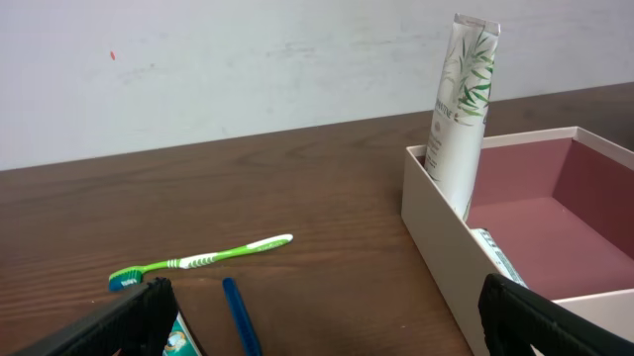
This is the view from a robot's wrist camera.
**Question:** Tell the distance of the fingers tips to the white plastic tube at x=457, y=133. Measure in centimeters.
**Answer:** 20.9 centimeters.

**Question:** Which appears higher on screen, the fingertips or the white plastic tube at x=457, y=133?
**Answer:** The white plastic tube at x=457, y=133.

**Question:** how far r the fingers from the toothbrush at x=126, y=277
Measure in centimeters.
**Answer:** 29.7 centimeters.

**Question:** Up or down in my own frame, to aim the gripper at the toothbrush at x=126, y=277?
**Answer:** Down.

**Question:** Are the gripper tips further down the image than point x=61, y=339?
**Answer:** No.

